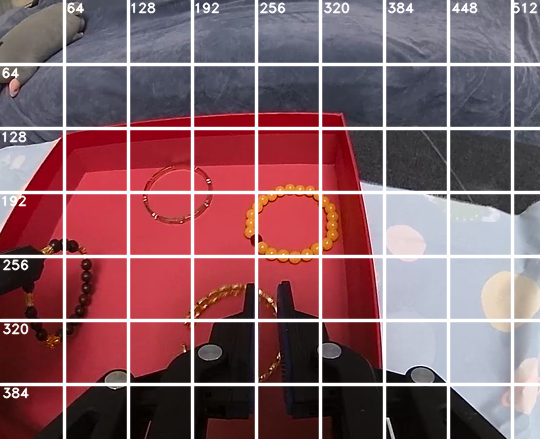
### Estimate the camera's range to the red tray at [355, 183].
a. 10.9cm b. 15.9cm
b

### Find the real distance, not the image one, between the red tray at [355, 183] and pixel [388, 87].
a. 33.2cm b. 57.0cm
b

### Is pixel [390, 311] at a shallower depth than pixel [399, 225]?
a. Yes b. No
a

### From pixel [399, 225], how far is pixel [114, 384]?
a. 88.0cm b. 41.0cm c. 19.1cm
c

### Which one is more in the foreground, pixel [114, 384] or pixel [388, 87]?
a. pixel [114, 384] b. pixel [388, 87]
a

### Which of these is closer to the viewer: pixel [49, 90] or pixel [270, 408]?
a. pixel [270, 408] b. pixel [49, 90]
a

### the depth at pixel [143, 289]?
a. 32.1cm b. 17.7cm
b

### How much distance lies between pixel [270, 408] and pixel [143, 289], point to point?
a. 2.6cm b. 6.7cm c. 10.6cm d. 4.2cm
c

